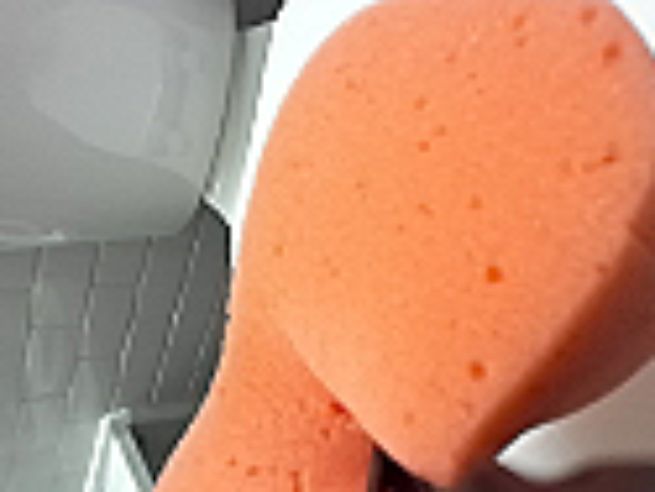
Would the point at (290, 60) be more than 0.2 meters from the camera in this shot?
Yes.
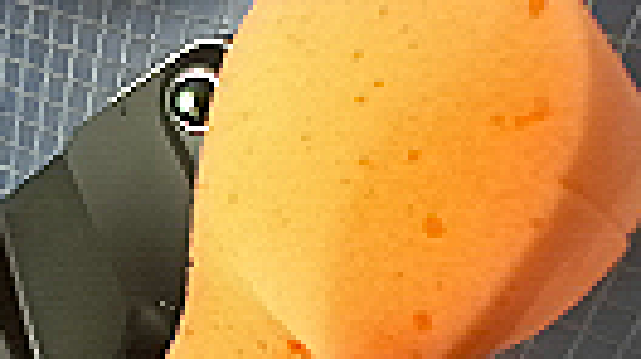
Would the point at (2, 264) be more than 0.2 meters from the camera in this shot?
Yes.
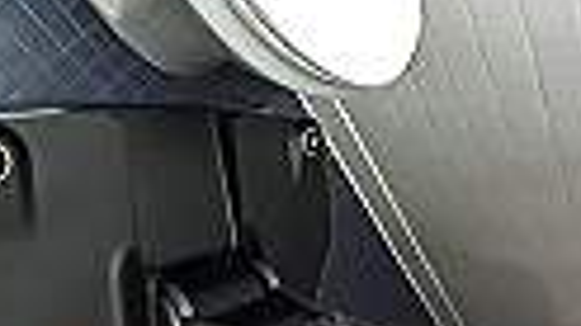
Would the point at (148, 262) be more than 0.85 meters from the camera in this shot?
No.
